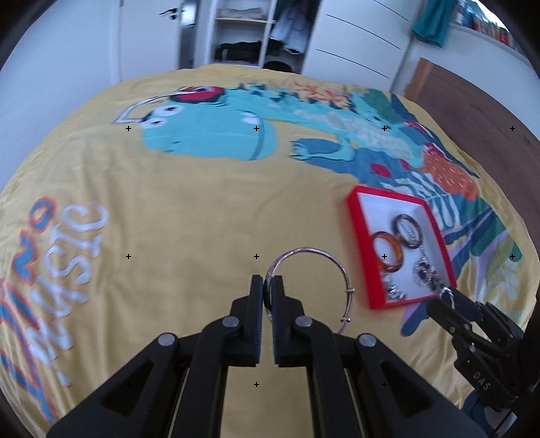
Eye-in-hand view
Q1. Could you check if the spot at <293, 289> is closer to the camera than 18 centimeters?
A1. No.

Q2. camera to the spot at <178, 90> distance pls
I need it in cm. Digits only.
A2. 58.0

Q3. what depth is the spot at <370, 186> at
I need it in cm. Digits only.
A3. 39.9

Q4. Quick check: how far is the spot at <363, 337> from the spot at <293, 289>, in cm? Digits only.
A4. 18.8

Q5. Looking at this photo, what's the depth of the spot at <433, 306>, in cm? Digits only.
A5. 13.1

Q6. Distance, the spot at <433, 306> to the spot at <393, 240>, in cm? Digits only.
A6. 20.8

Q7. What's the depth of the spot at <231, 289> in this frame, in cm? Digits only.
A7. 23.7

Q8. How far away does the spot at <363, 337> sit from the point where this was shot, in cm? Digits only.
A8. 6.6

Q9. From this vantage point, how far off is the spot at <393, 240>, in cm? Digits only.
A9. 31.9

